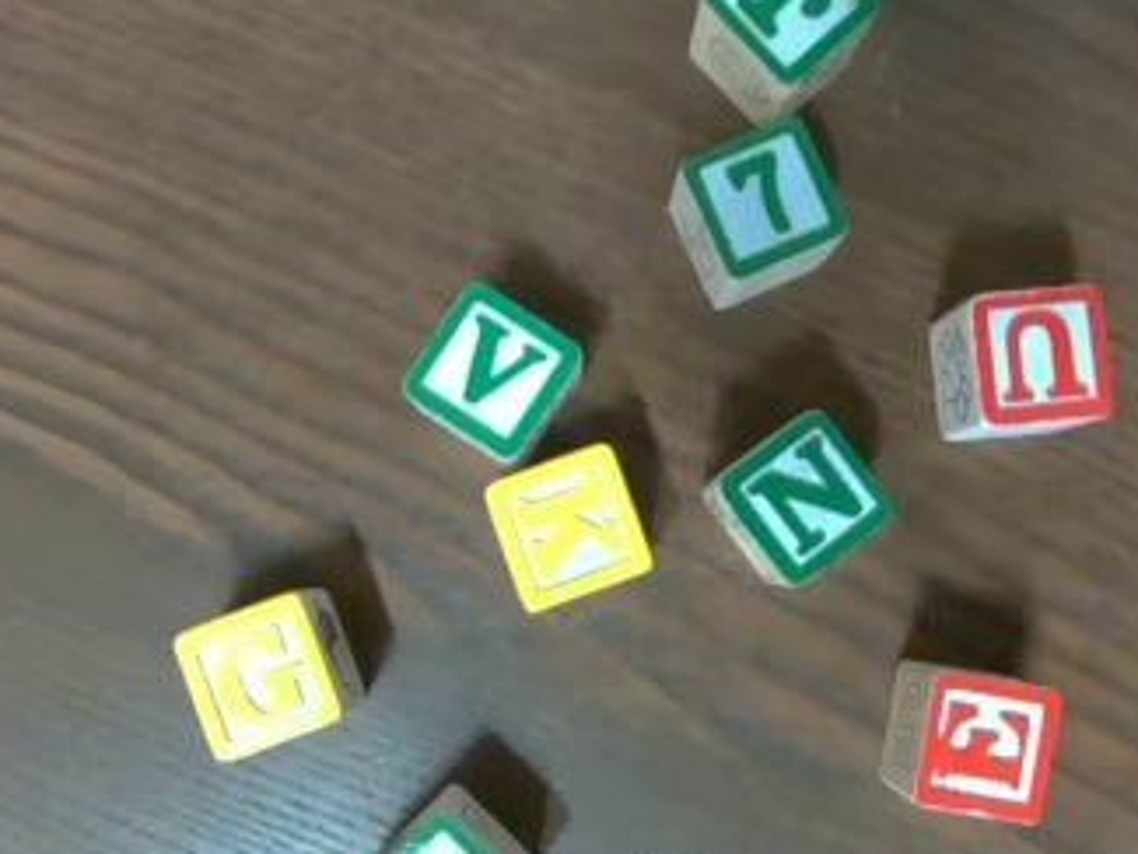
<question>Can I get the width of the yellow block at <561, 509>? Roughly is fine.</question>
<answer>1 in.</answer>
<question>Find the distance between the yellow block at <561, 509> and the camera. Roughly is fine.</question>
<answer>10 in.</answer>
